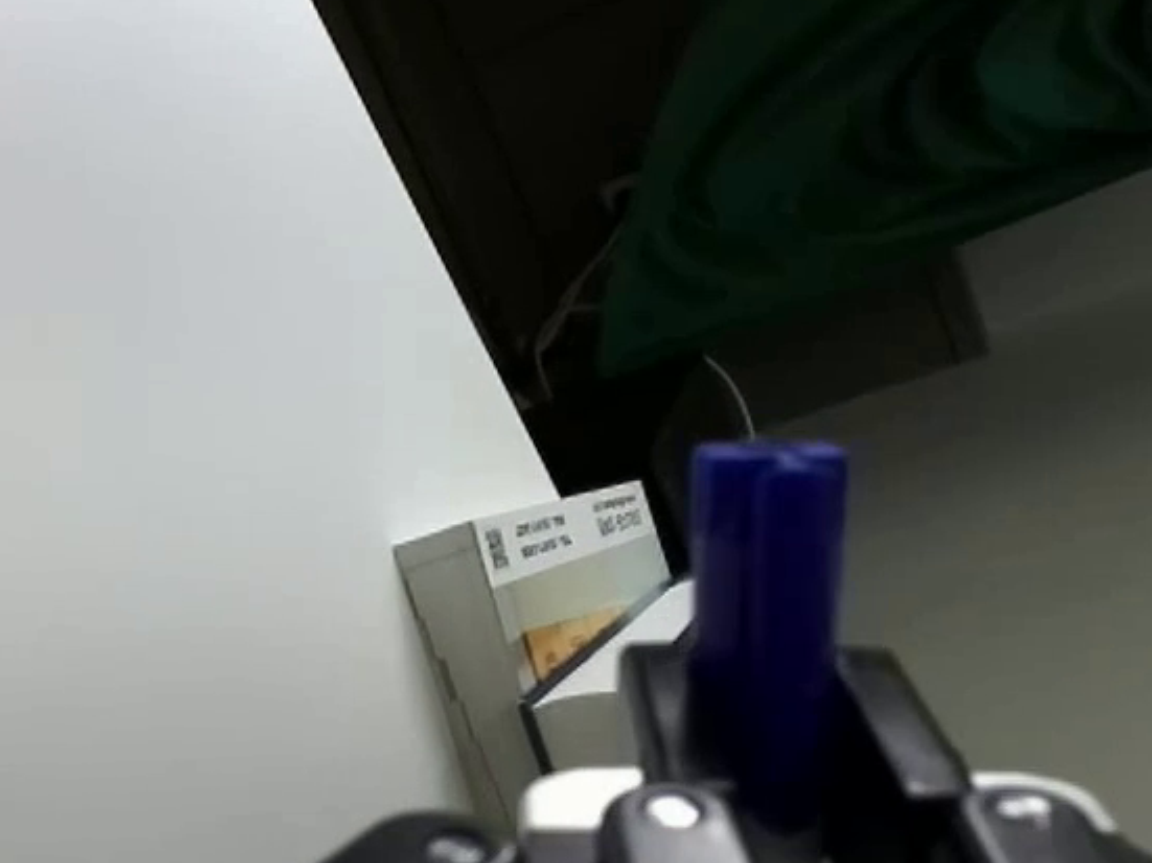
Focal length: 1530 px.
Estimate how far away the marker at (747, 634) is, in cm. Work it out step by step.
Physical size ≈ 1.4 cm
Edges: (691, 634), (835, 635)
Apparent size = √((835 − 691)² + (635 − 634)²) = 144 px
Depth = focal length × physical size / apparent size = 1530 × 1.4 / 144 = 14.9 cm
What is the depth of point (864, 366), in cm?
307.4
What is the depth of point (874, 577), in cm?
272.3
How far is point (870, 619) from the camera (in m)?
2.662
